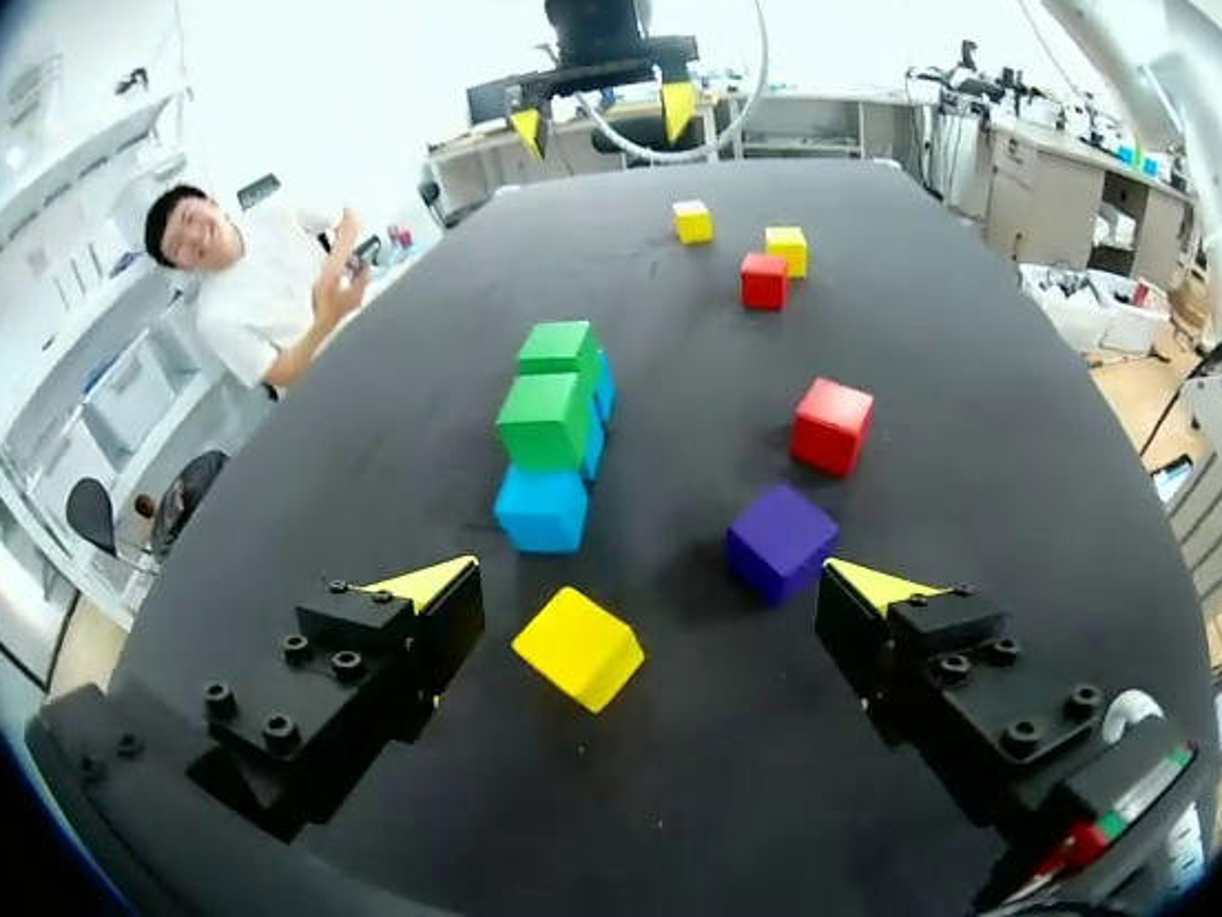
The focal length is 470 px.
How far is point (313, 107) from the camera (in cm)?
156.0
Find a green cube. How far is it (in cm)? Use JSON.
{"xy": [545, 417], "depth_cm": 18.1}
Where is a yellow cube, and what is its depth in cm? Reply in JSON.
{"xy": [578, 645], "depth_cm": 13.7}
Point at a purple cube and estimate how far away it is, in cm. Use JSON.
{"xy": [782, 541], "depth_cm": 15.6}
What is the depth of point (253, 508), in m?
0.24
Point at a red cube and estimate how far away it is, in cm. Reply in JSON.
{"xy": [831, 417], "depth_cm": 19.7}
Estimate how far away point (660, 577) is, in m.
0.18
